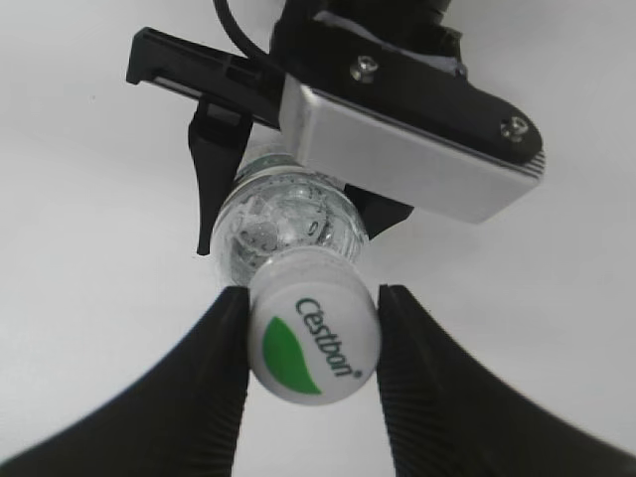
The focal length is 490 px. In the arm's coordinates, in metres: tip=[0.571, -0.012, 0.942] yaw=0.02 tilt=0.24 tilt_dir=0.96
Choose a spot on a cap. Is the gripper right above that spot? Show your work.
Cap: at (313, 337)
Spot straight below the gripper: (316, 322)
Error right in the image ≈ -0.003 m
Error up in the image ≈ 0.003 m
Image right, in the arm's axes = (cos(yaw), sin(yaw)) = (cos(0.02), sin(0.02)) = (1.000, 0.020)
Image up, in the arm's axes = (-sin(yaw), cos(yaw)) = (-0.020, 1.000)
Move = error right * image right + error up * image up = -0.003 * (1.000, 0.020) + 0.003 * (-0.020, 1.000) = (-0.003, 0.003) m
Goal = tip + move = (0.571, -0.012) + (-0.003, 0.003) = (0.568, -0.009) m
Length of the move = sqrt((-0.003)^2 + 0.003^2) = 0.004 m
Lined up (within 0.02 m)? 0.004 < 0.02, so yes
